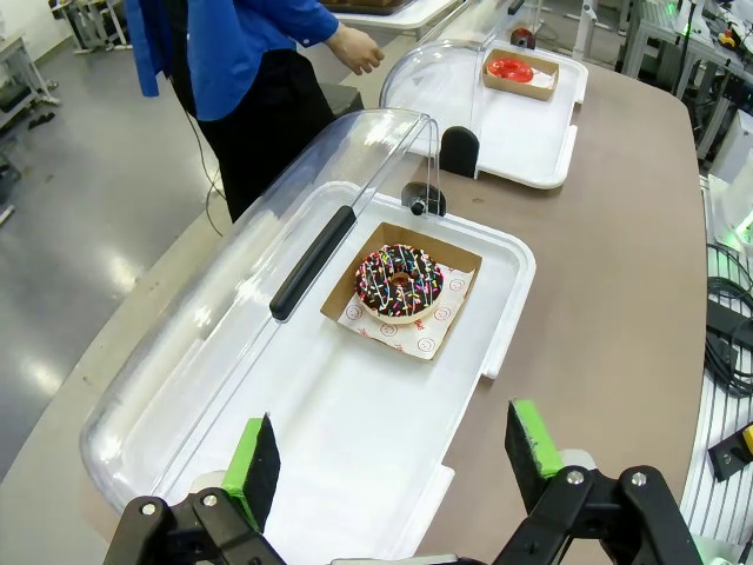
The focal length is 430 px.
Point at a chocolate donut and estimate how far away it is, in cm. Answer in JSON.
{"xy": [398, 279], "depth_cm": 44.7}
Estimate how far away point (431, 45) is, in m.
0.48
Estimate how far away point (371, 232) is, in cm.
52.6
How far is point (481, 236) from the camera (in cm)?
49.6
